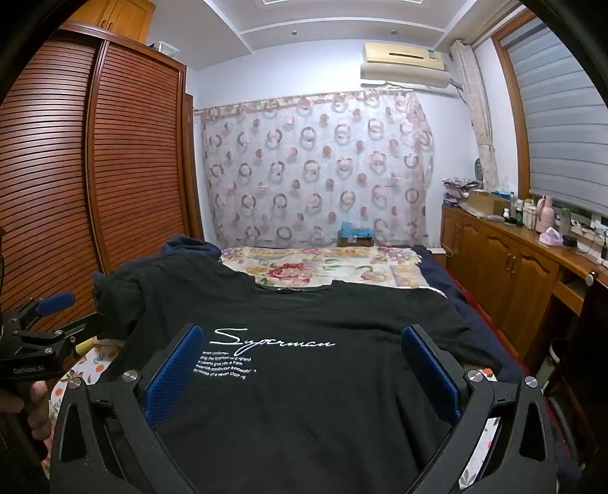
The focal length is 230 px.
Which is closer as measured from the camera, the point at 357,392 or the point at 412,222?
the point at 357,392

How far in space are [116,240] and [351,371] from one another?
3.877 ft

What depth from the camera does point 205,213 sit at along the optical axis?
98.12 inches

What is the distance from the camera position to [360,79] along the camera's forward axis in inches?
69.33

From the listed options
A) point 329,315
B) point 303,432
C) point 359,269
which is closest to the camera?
point 303,432

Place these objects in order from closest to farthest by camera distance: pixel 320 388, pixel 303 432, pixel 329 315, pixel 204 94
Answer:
pixel 303 432, pixel 320 388, pixel 329 315, pixel 204 94

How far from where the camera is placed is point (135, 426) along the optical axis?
0.138 feet

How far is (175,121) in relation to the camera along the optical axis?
122.0 cm

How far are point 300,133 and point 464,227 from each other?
1688mm

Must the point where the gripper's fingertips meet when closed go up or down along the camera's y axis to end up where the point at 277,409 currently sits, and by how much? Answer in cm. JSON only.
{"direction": "down", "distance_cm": 11.0}

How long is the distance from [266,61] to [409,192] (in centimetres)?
200.1

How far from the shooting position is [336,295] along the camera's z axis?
0.43 metres

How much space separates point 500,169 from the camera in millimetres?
1420

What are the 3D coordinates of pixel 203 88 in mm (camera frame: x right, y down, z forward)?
(-1131, -1979, 2016)

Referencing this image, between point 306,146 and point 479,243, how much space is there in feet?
5.63

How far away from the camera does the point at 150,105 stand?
94.8cm

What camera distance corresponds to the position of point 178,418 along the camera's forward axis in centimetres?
19.3

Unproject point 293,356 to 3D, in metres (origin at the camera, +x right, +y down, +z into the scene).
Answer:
(-0.013, 0.117, 0.293)

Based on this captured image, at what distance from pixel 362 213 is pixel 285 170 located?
33.42 inches

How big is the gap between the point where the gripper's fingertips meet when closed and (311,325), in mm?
233

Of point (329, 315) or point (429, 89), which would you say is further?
point (429, 89)

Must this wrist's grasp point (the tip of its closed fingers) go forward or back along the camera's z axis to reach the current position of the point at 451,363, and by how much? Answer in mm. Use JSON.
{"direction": "back", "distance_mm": 56}

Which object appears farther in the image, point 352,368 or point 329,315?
point 329,315

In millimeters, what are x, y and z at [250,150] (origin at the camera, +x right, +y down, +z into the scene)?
(-529, -1136, 2191)

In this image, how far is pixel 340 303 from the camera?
406 mm

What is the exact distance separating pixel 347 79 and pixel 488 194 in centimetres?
162.8

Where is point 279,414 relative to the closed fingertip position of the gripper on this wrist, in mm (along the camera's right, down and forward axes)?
(-25, 113, 77)
